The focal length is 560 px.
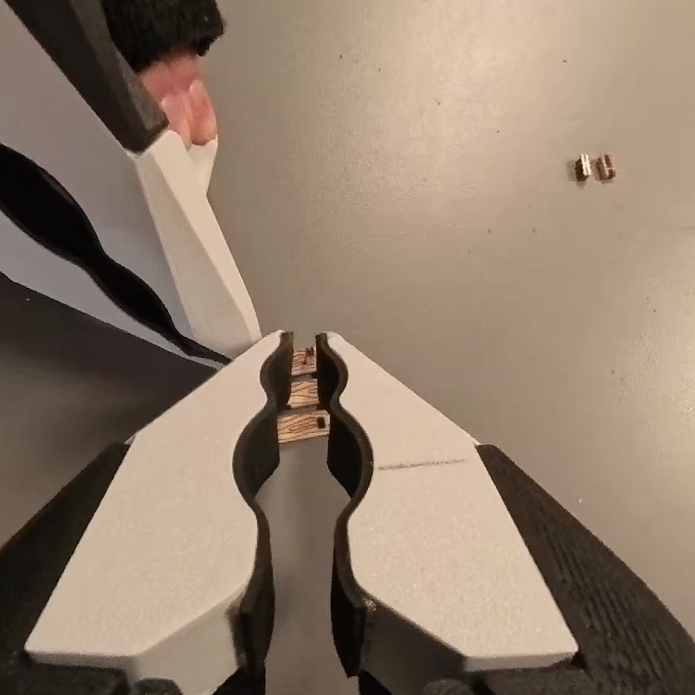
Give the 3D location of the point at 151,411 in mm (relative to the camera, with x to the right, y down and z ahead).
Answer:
(-57, 19, 157)

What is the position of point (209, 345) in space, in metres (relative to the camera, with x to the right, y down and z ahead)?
(-0.035, 0.000, 0.137)

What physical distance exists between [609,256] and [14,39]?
0.153 metres

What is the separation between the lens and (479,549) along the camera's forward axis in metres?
0.077

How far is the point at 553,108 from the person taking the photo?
181 millimetres

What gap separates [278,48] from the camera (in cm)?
18.4

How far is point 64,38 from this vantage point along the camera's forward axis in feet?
0.312

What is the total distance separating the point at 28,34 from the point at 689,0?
191 mm

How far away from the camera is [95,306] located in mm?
136

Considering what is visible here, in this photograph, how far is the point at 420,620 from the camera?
66 mm

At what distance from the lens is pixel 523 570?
0.074 m

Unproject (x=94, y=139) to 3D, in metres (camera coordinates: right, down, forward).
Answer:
(-0.048, -0.038, 0.106)

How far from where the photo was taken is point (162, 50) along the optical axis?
0.115 meters

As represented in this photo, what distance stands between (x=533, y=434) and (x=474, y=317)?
0.037 metres

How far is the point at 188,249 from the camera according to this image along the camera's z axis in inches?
4.80
